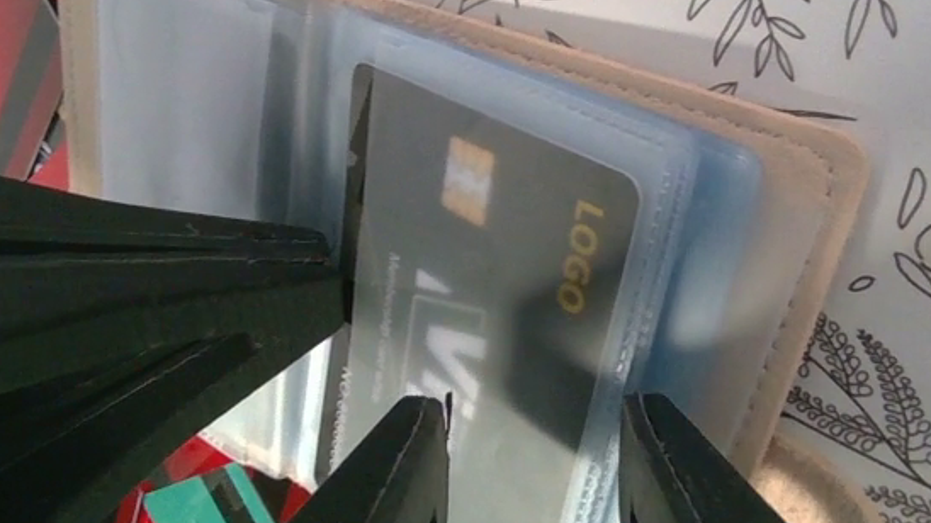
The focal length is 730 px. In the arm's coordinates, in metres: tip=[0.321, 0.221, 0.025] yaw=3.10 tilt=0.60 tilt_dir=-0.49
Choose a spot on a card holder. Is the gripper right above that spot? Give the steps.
Card holder: pixel (267, 19)
Going straight down, the gripper lands at: (571, 409)
Offset right in the picture ≈ -0.056 m
Offset up in the picture ≈ 0.054 m
Picture right, in the arm's axes = (cos(yaw), sin(yaw)) = (cos(3.10), sin(3.10)) = (-0.999, 0.042)
Picture up, in the arm's axes = (-sin(yaw), cos(yaw)) = (-0.042, -0.999)
Move = offset right × picture right + offset up × picture up = -0.056 × (-0.999, 0.042) + 0.054 × (-0.042, -0.999) = (0.054, -0.056) m
Target = tip + move = (0.321, 0.221) + (0.054, -0.056) = (0.375, 0.165) m
Distance to move = √(0.054² + (-0.056)²) = 0.078 m
Lined up (within 0.02 m)? 0.078 ≥ 0.02, so no
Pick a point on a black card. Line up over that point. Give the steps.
Black card: pixel (496, 214)
Going straight down, the gripper lands at: (571, 409)
Offset right in the picture ≈ -0.011 m
Offset up in the picture ≈ 0.027 m
Picture right, in the arm's axes = (cos(yaw), sin(yaw)) = (cos(3.10), sin(3.10)) = (-0.999, 0.042)
Picture up, in the arm's axes = (-sin(yaw), cos(yaw)) = (-0.042, -0.999)
Move = offset right × picture right + offset up × picture up = -0.011 × (-0.999, 0.042) + 0.027 × (-0.042, -0.999) = (0.010, -0.027) m
Target = tip + move = (0.321, 0.221) + (0.010, -0.027) = (0.331, 0.194) m
Distance to move = √(0.010² + (-0.027)²) = 0.029 m
Lined up already (within 0.02 m)? 0.029 ≥ 0.02, so no
